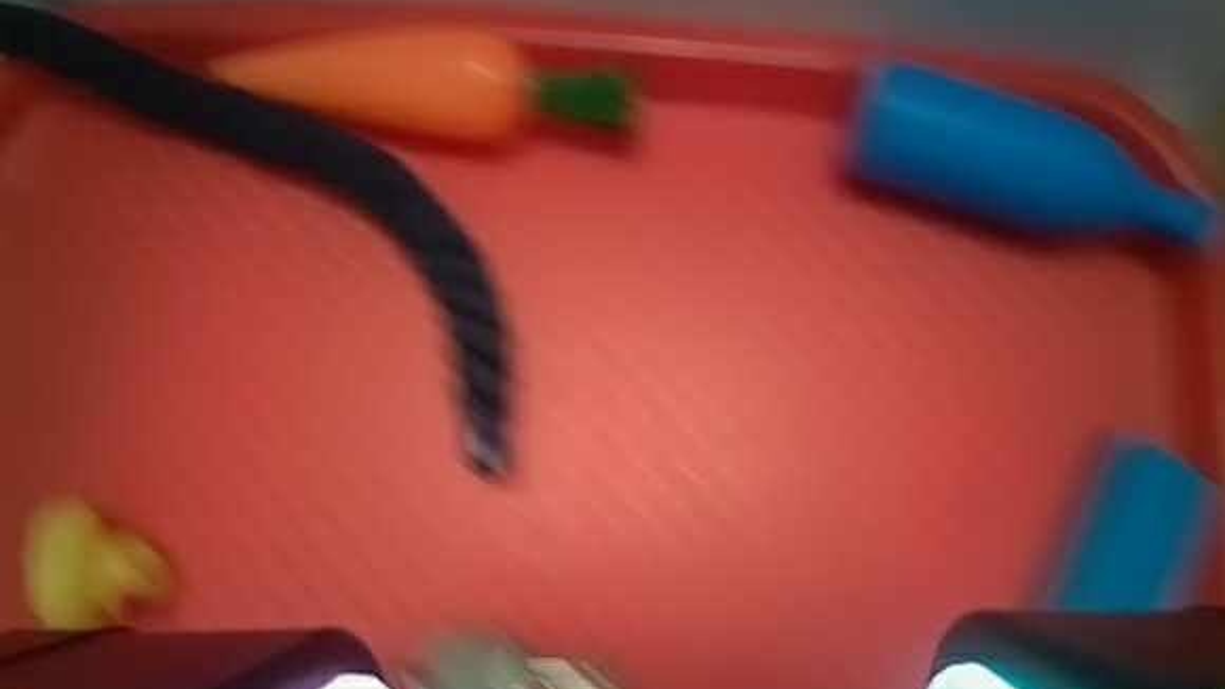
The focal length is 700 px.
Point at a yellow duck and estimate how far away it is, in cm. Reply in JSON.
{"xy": [81, 565], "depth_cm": 17.5}
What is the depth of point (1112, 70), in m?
0.209
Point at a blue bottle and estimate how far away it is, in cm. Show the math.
Pixel: (945, 140)
Edge pixels: (1021, 227), (1057, 110)
Apparent size = sqrt((1057 - 1021)^2 + (227 - 110)^2) = 122 px
Actual size ≈ 3.5 cm
Depth = focal length * actual size / apparent size = 700 * 3.5 / 122 = 20.1 cm
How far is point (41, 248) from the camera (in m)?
0.205
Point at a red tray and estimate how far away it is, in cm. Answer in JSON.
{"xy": [818, 406], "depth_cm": 20.4}
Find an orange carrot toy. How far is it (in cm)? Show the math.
Pixel: (448, 83)
Edge pixels: (413, 131), (428, 29)
Apparent size = sqrt((428 - 413)^2 + (131 - 29)^2) = 103 px
Actual size ≈ 3.1 cm
Depth = focal length * actual size / apparent size = 700 * 3.1 / 103 = 21.1 cm
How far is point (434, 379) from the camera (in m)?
0.202
